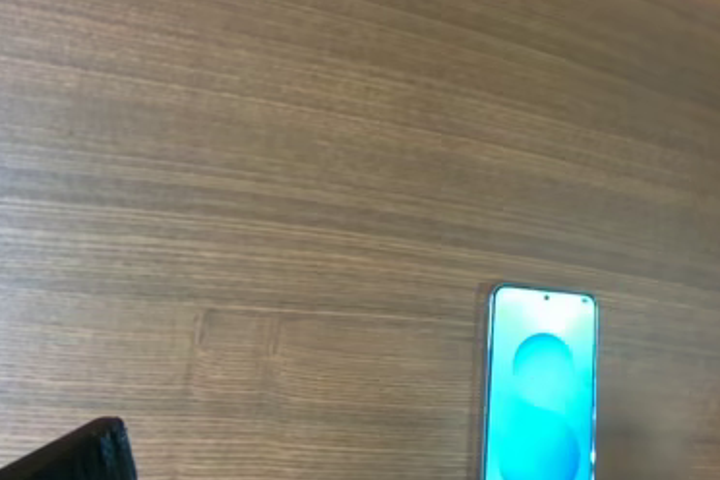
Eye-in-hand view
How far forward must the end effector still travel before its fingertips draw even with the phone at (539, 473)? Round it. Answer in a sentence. The fingertips would draw even with the phone after a forward move of 19 cm.
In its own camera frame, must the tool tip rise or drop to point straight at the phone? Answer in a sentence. From the wrist cam's viewpoint, getting the tool on the phone means going down.
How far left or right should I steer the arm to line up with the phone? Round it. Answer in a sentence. The left/right displacement of the phone relative to the tool tip is 5 cm right.
